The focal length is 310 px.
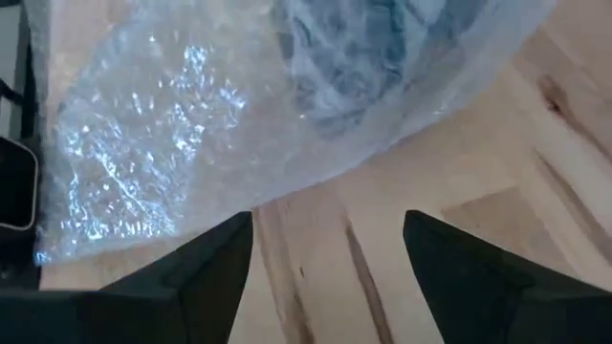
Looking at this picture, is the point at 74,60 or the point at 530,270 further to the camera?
the point at 74,60

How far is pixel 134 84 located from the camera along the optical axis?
0.17m

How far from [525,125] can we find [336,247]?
0.393 feet

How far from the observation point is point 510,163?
0.500ft

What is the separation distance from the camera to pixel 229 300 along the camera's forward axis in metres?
0.08

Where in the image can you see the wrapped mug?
(362, 57)

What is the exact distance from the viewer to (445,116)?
166mm

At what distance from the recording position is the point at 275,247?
13.9 centimetres

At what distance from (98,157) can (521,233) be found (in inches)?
8.14

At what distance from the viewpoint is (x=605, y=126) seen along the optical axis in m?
0.16

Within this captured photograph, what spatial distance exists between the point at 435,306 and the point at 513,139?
11.3 cm

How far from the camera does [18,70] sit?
19.2 centimetres

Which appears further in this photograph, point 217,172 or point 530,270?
point 217,172

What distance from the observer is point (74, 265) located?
143mm

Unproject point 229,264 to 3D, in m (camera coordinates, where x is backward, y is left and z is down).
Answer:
(-0.079, 0.019, 0.023)

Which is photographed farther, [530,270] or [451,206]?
[451,206]

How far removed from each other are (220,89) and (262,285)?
4.00 inches

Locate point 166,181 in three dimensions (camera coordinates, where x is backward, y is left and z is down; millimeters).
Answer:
(-155, 69, 4)
